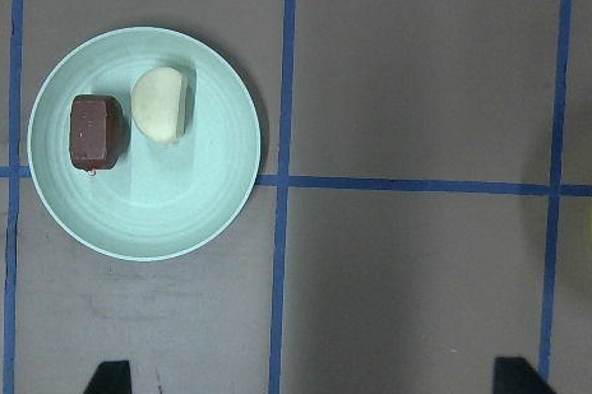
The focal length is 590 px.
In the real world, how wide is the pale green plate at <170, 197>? 19.9 centimeters
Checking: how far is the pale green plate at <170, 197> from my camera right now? 52.7 centimeters
